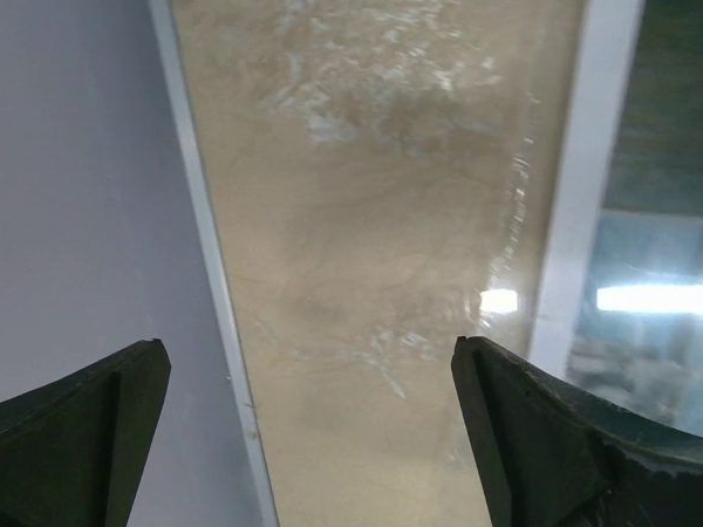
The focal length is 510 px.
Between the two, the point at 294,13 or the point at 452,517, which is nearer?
the point at 294,13

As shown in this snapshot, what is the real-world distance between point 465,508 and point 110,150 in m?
0.228

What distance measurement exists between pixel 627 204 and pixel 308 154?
0.115m

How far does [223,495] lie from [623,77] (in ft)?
0.939

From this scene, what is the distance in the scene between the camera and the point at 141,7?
19.9 centimetres

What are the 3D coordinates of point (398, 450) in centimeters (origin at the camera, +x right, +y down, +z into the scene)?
(2.2, 8.8, 23.7)

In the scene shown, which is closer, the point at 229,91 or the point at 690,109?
the point at 690,109

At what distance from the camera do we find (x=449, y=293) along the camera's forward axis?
0.201 m

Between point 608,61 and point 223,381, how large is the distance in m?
0.218

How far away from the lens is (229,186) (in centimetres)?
21.6

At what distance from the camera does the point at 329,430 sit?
0.247 meters

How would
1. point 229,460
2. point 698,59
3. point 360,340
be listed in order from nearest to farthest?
point 698,59, point 360,340, point 229,460

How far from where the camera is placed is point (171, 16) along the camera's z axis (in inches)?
7.71

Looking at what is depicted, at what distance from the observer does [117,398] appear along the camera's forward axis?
0.112 metres

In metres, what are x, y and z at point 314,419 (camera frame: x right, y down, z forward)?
(-0.018, 0.077, 0.248)

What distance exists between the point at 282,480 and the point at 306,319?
103 mm

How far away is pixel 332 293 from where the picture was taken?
0.218 meters

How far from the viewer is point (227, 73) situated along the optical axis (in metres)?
0.197

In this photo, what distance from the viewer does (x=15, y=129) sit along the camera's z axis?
0.174 meters

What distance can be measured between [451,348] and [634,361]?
6.7 cm

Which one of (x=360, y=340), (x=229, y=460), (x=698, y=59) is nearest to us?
(x=698, y=59)

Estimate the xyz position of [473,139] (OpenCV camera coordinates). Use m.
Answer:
(0.043, -0.043, 0.177)

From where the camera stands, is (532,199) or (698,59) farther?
(532,199)
